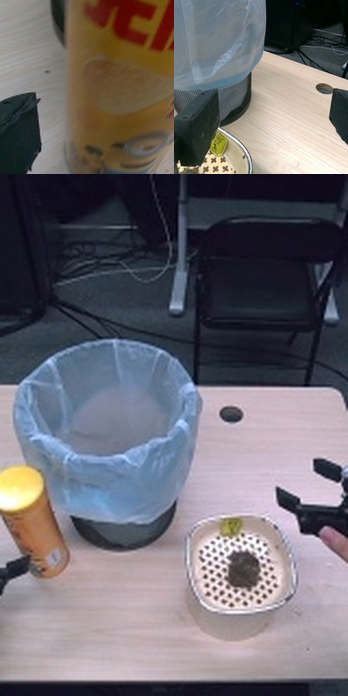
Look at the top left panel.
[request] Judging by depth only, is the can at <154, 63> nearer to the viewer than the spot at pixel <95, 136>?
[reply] yes
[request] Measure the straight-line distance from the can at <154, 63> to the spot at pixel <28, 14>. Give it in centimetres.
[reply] Straight line: 23.0 cm.
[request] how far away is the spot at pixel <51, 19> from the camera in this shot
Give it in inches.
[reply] The depth is 11.3 in.
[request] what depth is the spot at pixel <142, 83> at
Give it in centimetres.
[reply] 9.4 cm, roughly.
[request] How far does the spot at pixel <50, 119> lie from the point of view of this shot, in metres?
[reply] That's 0.213 m.
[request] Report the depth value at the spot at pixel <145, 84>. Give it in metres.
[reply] The camera is 0.094 m from the spot at pixel <145, 84>.
